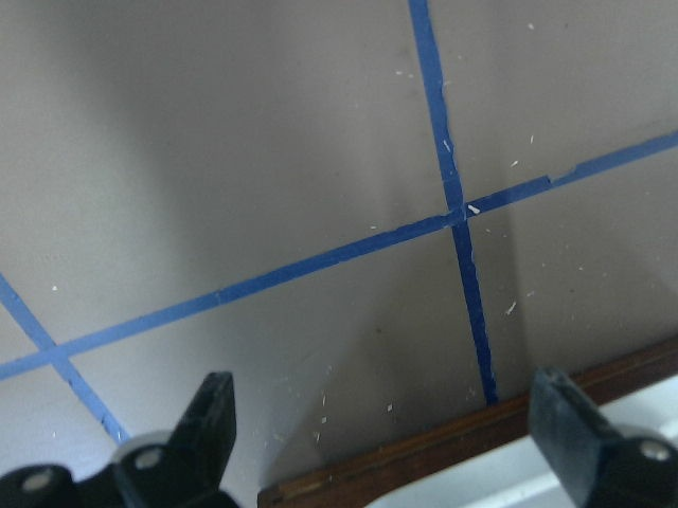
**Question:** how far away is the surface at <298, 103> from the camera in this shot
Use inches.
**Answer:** Approximately 9.2 in

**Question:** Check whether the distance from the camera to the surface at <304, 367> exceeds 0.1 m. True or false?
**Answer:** True

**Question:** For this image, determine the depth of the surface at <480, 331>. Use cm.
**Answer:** Approximately 32.2 cm

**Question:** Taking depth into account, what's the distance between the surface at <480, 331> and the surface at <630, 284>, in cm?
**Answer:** Approximately 10.4 cm

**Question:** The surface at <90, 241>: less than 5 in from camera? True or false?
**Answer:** False

